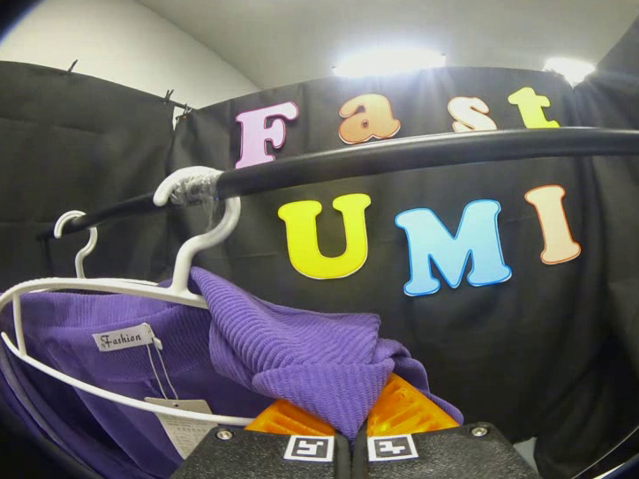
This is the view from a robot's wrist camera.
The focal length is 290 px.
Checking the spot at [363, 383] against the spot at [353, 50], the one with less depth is the spot at [363, 383].
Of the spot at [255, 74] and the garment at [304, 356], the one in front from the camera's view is the garment at [304, 356].
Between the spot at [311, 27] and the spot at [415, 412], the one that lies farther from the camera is the spot at [311, 27].
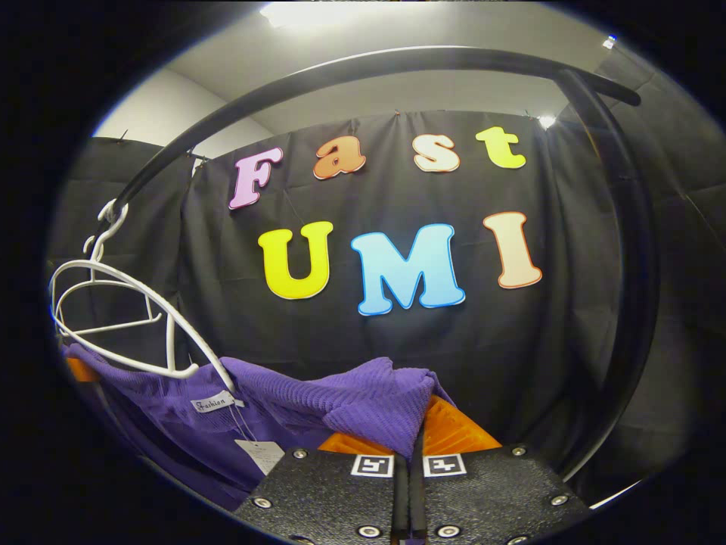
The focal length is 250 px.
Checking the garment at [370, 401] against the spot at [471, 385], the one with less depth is the garment at [370, 401].
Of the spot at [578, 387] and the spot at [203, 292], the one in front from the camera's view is the spot at [578, 387].
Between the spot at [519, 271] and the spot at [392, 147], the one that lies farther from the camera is the spot at [392, 147].
